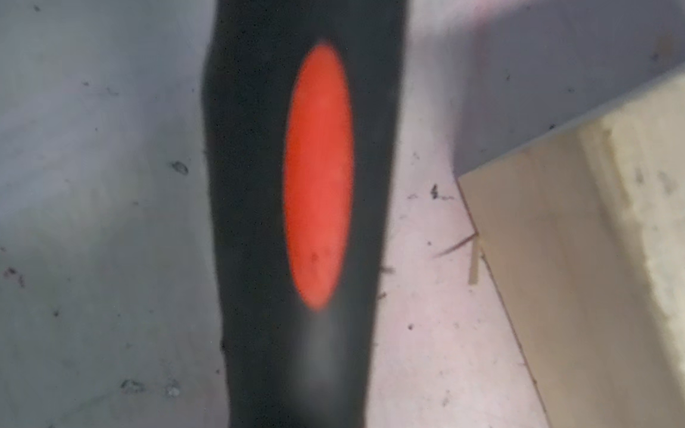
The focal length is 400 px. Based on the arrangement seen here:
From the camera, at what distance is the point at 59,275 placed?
0.081 metres

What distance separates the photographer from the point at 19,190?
0.266ft

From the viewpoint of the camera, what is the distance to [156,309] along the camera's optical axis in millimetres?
85

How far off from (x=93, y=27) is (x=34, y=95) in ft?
0.062

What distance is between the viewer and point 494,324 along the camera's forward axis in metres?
0.105

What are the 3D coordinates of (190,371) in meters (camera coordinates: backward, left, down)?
(-0.085, 0.035, 0.034)

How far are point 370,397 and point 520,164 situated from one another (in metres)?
0.059

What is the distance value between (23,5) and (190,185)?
0.049 metres

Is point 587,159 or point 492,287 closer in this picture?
point 587,159

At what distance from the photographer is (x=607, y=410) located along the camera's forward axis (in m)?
0.088

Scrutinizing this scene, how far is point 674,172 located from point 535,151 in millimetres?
21

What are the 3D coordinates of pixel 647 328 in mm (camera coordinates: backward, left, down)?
(-76, -54, 20)

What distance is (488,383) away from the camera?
0.103 meters

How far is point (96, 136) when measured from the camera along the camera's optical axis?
0.086 metres

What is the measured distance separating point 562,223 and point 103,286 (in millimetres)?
96

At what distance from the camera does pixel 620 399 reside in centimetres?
8.4

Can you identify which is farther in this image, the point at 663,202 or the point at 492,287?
the point at 492,287

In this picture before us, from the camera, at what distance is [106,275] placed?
83 mm

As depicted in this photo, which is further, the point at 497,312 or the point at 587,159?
the point at 497,312

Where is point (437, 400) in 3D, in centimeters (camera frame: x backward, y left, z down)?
(-9.9, -2.4, 4.5)

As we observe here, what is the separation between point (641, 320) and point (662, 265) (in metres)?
0.010
